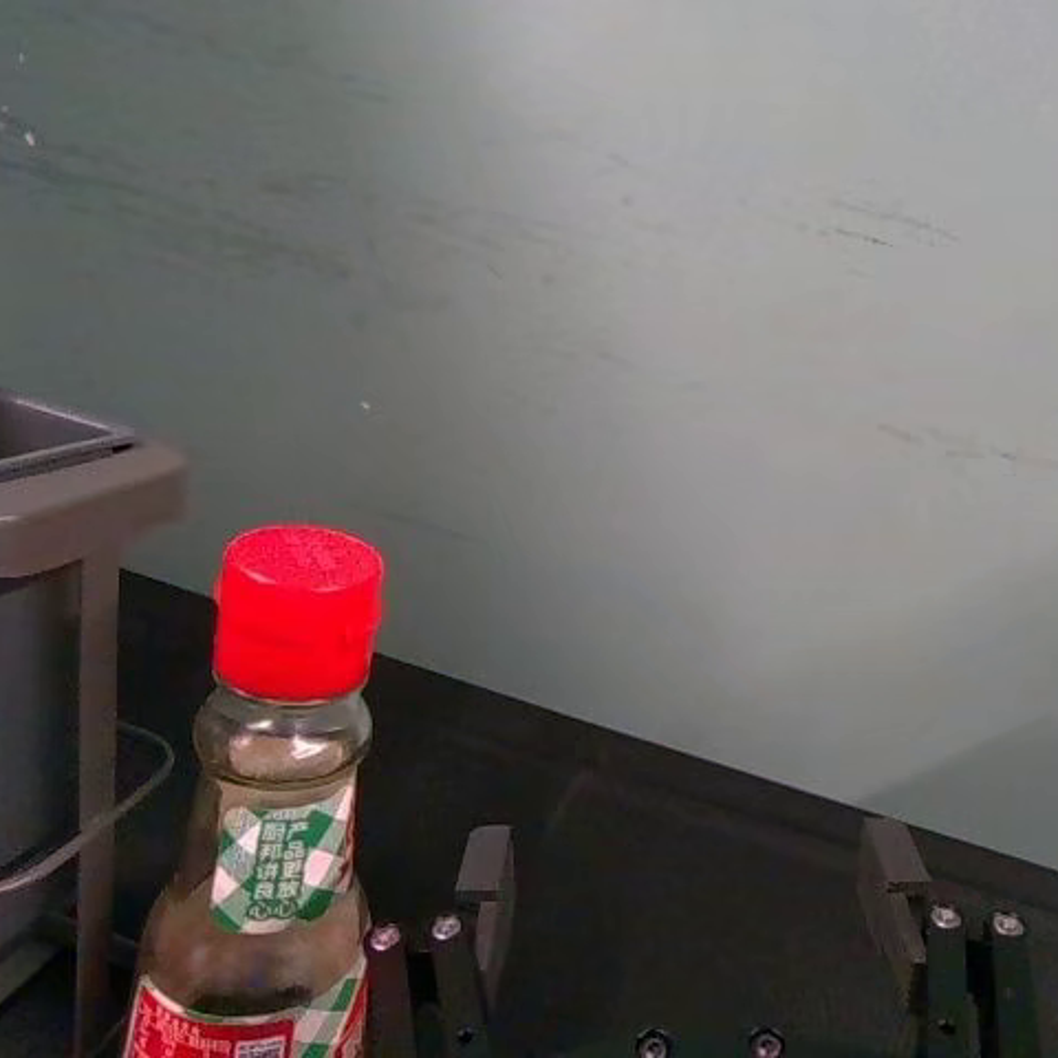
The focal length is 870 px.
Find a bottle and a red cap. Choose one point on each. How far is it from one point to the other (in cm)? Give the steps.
Bottle: at (247, 953), depth: about 18.1 cm
Red cap: at (298, 585), depth: about 16.4 cm
Offset across the image: about 8.1 cm
Depth offset = 18.1 - 16.4 = 1.7 cm
Distance = sqrt(offset across the image^2 + depth offset^2) = sqrt(8.1^2 + 1.7^2) = 8.3 cm
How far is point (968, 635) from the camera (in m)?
0.732
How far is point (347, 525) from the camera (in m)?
0.799
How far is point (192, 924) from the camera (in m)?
0.181
